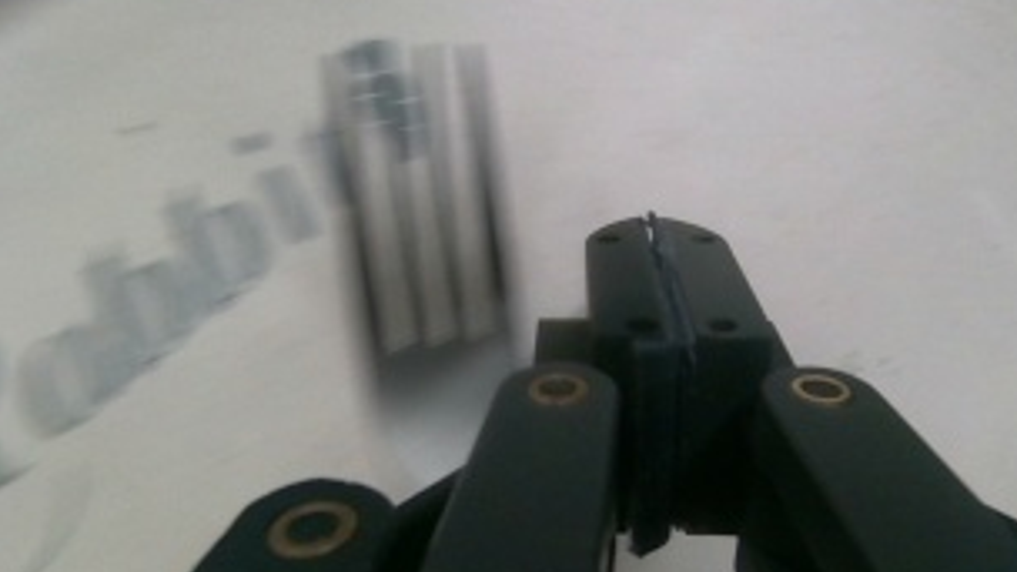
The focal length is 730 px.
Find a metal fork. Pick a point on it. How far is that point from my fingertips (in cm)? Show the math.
Where the fingertips would meet: pixel (631, 320), depth ≈ 10.8 cm
Metal fork: pixel (419, 165), depth ≈ 11.2 cm
Ahead = object depth - fingertip depth = 11.2 - 10.8 = 0.4 cm
Right of the fingertips ≈ -3.2 cm
Down from the fingertips ≈ -2.4 cm
Total distance = √(ahead² + right² + down²) = √(0.4² + (-3.2)² + (-2.4)²) = 4.0 cm
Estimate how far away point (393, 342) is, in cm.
10.9
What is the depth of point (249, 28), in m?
0.11
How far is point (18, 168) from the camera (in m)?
0.10
